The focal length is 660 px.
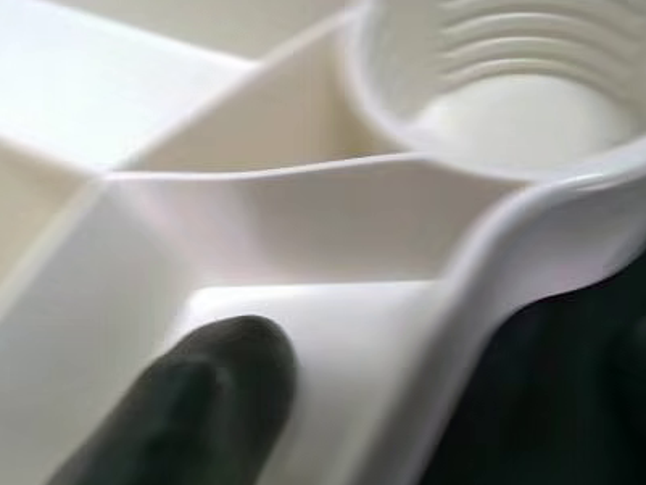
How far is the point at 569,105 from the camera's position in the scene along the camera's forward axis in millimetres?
123

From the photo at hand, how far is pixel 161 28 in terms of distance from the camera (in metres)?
0.156

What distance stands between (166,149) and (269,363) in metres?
0.046

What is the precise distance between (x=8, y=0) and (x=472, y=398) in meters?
0.151

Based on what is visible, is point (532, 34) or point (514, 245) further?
point (532, 34)

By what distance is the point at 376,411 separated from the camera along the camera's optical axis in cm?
8.9

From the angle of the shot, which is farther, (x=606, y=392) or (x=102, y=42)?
(x=102, y=42)

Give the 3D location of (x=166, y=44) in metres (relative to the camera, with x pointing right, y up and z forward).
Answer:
(-0.034, 0.044, 0.155)

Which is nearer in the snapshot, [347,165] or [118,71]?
[347,165]

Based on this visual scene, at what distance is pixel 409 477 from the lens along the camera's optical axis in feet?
0.295

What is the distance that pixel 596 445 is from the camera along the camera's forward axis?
0.091 m

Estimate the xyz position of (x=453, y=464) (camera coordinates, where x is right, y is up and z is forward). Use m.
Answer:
(0.020, -0.033, 0.096)

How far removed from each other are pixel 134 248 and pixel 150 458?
5.5cm

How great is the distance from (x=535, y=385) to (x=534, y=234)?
0.085 ft

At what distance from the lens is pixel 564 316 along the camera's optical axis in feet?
0.329

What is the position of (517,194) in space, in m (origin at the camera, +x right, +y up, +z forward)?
(0.024, 0.006, 0.081)

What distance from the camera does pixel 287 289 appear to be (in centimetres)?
11.2

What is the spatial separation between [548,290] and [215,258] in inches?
2.17

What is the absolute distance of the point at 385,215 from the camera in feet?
0.313

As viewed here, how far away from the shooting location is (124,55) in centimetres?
15.7

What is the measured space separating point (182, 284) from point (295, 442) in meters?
0.036
